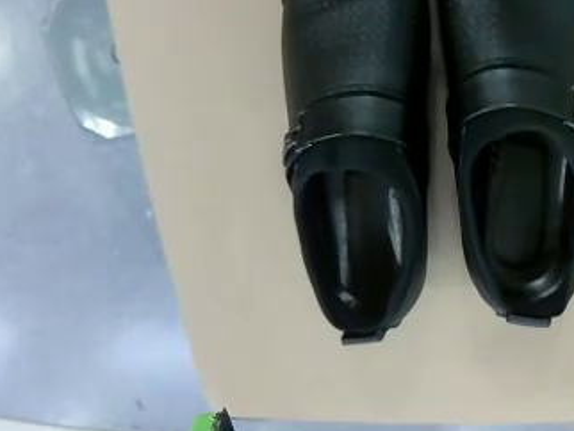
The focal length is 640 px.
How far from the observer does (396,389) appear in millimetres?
466

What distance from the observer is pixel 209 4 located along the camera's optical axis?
0.40 meters

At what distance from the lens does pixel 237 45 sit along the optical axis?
404mm

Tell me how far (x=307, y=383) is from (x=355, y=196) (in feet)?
0.64

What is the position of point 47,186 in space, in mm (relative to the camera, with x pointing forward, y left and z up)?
(1591, 620, 81)

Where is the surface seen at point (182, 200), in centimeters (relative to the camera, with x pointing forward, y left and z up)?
(45.9, 7.5, 1.1)

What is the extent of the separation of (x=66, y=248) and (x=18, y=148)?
29.4 centimetres

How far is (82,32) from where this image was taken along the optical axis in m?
0.97

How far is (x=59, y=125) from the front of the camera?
1.51m

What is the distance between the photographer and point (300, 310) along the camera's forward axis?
18.27 inches

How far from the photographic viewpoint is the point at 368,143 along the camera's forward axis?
12.22 inches

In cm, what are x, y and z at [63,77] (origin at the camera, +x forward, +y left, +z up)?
(100.8, 37.0, 23.0)

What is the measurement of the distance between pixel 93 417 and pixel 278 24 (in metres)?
1.78

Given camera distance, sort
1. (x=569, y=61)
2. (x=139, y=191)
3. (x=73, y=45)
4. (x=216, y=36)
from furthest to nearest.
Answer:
(x=139, y=191)
(x=73, y=45)
(x=216, y=36)
(x=569, y=61)

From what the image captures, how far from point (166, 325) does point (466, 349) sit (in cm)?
130.0

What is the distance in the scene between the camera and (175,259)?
480mm

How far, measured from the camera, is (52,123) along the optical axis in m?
1.51

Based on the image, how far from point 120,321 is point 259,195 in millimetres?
1358

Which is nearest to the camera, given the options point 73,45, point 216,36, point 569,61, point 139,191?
point 569,61

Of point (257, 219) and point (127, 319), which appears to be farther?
point (127, 319)

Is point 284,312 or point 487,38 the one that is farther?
point 284,312

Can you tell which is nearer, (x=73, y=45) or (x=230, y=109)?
(x=230, y=109)

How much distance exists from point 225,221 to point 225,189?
0.079 ft
